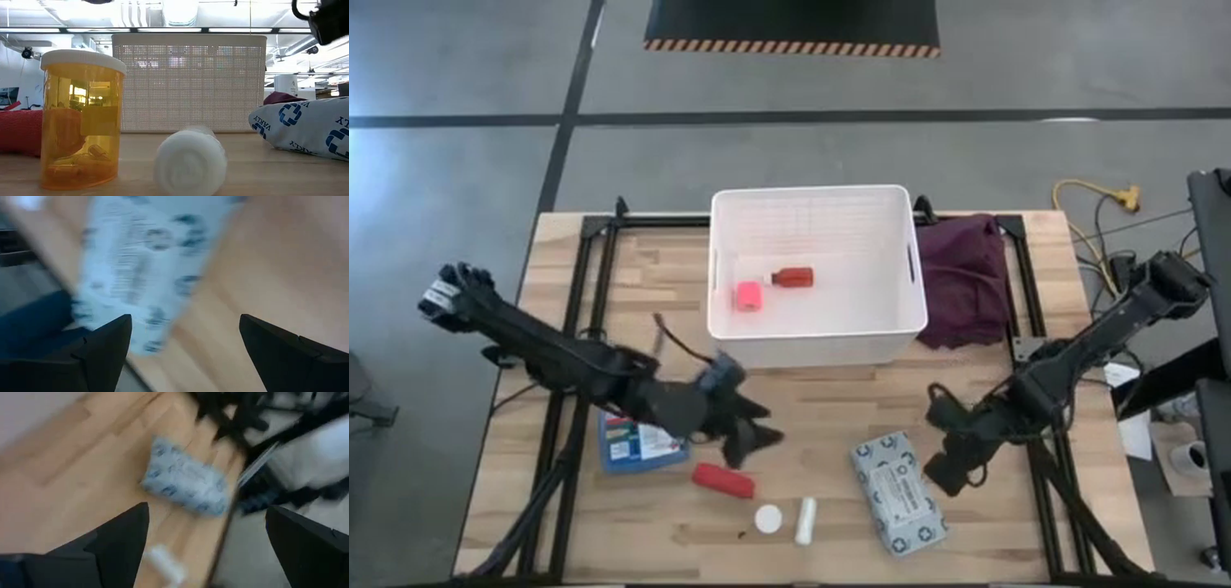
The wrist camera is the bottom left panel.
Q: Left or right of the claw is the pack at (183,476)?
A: left
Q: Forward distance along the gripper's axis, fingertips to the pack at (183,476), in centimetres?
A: 26.7 cm
